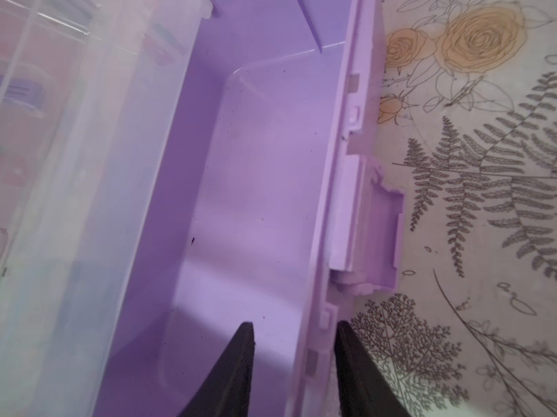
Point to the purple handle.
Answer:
(7, 86)

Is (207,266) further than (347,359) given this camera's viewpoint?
Yes

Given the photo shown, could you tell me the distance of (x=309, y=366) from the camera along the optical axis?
74mm

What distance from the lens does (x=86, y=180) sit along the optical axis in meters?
0.087

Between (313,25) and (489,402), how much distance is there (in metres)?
0.202

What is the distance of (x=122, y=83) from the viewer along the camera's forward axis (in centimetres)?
8.7

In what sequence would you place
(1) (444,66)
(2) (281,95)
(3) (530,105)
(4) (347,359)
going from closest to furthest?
1. (4) (347,359)
2. (3) (530,105)
3. (1) (444,66)
4. (2) (281,95)

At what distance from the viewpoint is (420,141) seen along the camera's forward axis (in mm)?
126

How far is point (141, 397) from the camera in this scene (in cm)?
16.6

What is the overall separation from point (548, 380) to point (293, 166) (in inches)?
5.79

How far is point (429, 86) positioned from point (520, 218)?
81 mm

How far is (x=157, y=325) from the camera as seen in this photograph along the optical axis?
0.183m

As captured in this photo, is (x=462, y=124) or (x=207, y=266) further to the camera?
(x=207, y=266)

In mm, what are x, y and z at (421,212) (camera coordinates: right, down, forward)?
(76, 2, 119)

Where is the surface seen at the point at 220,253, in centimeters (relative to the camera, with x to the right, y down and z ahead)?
(-4.1, 3.1, 17.4)

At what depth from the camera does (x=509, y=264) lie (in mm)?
97

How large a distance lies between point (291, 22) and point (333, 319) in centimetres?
16.1

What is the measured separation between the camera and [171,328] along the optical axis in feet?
0.614
